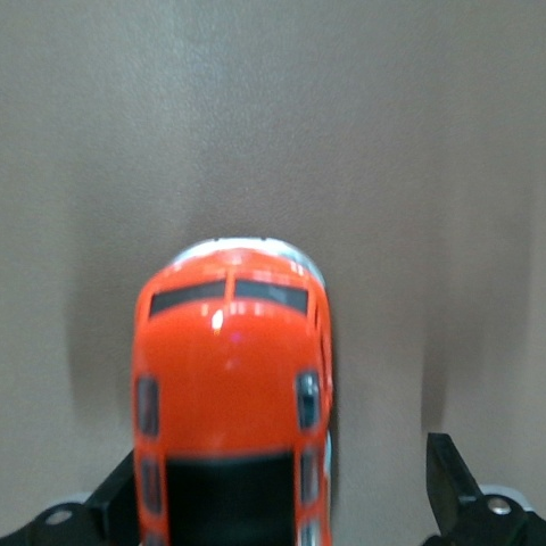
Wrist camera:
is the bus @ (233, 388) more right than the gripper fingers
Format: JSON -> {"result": false}
